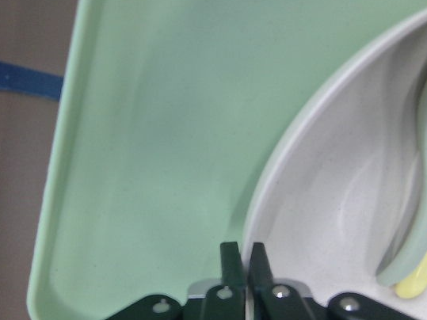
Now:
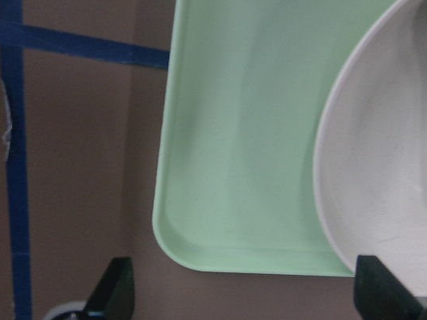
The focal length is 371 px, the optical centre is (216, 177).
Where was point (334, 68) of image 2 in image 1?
[288, 111]
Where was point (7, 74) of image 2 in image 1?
out of view
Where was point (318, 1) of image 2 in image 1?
[277, 22]
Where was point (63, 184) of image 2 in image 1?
out of view
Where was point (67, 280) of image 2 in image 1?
out of view
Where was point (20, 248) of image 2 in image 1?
out of view
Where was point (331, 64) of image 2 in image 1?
[285, 105]
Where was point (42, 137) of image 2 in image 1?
out of view
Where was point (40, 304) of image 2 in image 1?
out of view
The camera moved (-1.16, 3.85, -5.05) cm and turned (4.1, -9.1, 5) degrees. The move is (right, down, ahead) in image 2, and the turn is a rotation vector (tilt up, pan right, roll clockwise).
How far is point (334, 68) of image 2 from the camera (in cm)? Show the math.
In image 1: (288, 111)
Lens distortion: small
Without the rotation = (288, 111) rotated by (-4.1, 9.1, -5) degrees = (345, 127)
Disparity in y = 127 - 68 = 59 px
Pixels from centre = 127 - 177 = -50 px
Depth = (focal length * move down - pixels from centre * move ahead) / disparity = (371 * 3.85 - (-50) * (-5.05)) / 59 = (1428.35 - 252.5) / 59 = 1175.85 / 59 = 19.9 cm
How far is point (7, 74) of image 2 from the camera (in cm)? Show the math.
In image 1: out of view, so can't triangulate
Estimated depth ~ 17.5 cm
